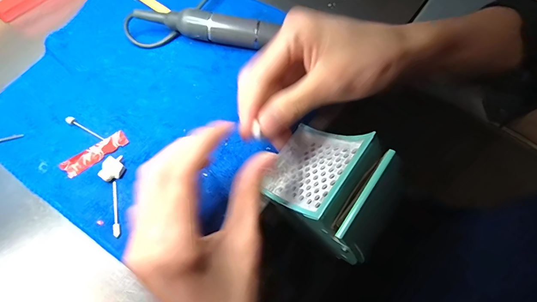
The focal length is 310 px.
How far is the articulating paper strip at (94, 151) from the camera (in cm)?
28.2
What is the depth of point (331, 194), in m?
0.21
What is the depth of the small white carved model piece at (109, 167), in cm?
27.3
